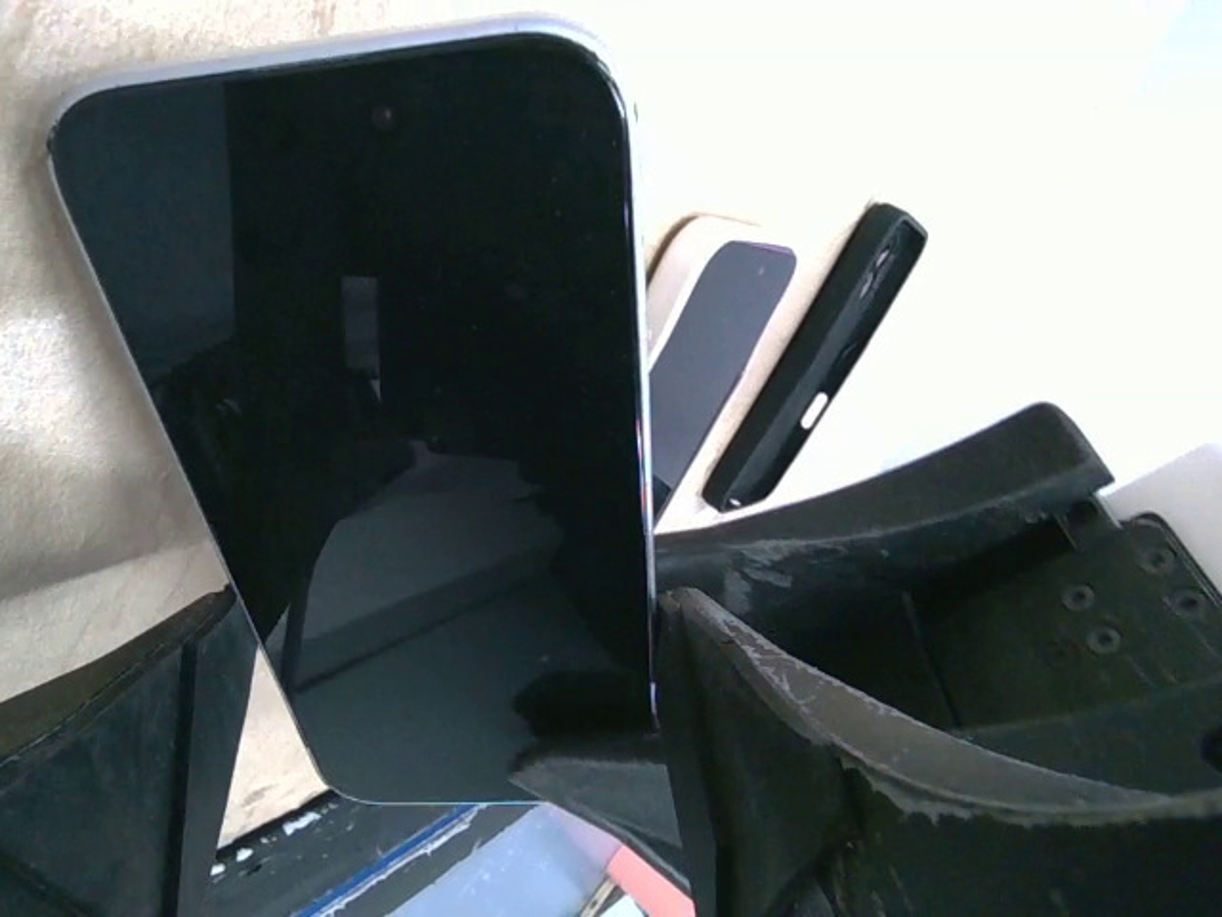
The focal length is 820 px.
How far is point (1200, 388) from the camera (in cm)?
63.1
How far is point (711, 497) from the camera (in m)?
0.383
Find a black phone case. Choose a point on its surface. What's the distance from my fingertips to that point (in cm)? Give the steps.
Where the fingertips would meet: pixel (457, 605), depth: about 14.8 cm
Black phone case: pixel (884, 243), depth: about 33.7 cm
Forward = object depth - fingertip depth = 33.7 - 14.8 = 18.9 cm
Right of the fingertips: about 16.7 cm
Down from the fingertips: about -11.7 cm
Distance = sqrt(forward^2 + right^2 + down^2) = sqrt(18.9^2 + 16.7^2 + (-11.7)^2) = 27.8 cm
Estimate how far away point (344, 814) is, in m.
0.278
